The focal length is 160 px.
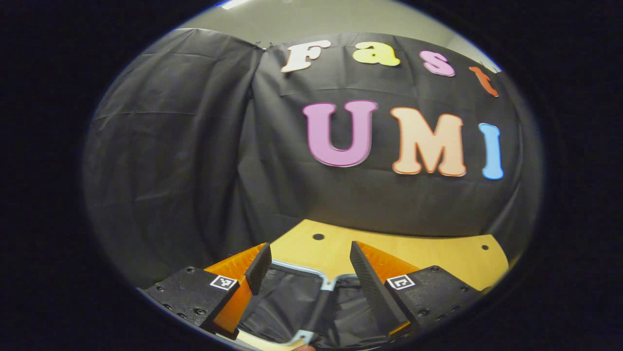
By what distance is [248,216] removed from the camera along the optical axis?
2.892 feet

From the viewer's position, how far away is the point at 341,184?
0.66 m

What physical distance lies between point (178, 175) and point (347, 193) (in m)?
0.78

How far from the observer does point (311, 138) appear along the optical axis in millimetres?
666

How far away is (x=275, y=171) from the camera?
79.4 cm

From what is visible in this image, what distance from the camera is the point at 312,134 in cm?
66.2

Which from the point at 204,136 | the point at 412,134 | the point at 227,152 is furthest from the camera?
the point at 227,152

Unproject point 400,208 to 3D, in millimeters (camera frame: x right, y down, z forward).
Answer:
(375, 144, 567)

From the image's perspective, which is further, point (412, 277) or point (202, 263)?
point (202, 263)

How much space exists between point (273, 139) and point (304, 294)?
745 millimetres

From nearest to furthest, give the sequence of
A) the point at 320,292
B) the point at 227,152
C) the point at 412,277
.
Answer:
the point at 412,277 → the point at 320,292 → the point at 227,152

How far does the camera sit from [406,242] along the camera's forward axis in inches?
20.12

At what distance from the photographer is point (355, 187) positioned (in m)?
0.64

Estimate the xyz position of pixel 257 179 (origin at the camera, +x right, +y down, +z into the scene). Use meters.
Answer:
(-0.296, 0.003, 0.829)

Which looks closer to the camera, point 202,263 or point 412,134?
point 412,134

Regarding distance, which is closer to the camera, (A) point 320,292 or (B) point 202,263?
(A) point 320,292

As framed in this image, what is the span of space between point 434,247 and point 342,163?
1.916 ft

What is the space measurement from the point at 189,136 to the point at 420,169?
99.9cm

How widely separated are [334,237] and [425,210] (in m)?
0.41

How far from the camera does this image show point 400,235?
1.880 ft

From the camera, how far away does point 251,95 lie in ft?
2.45

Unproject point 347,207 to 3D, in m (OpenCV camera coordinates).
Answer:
(0.164, 0.148, 0.671)

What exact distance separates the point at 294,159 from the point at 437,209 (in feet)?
2.33
